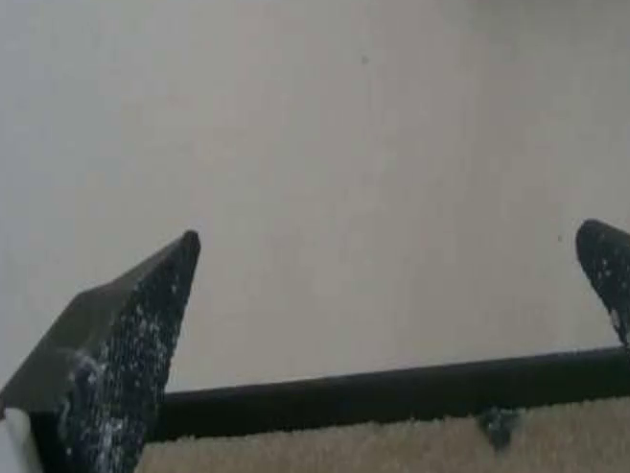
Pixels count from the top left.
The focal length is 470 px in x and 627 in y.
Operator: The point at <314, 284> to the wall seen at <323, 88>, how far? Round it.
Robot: About 16 centimetres, straight-line.
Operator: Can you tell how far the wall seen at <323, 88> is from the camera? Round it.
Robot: Its depth is about 42 centimetres.
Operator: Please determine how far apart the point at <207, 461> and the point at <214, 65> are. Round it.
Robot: I'd say 34 centimetres.
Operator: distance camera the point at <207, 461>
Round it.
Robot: Roughly 56 centimetres.
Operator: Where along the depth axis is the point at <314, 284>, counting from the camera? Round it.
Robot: Somewhere near 50 centimetres.
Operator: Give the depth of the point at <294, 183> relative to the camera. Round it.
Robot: Around 46 centimetres.
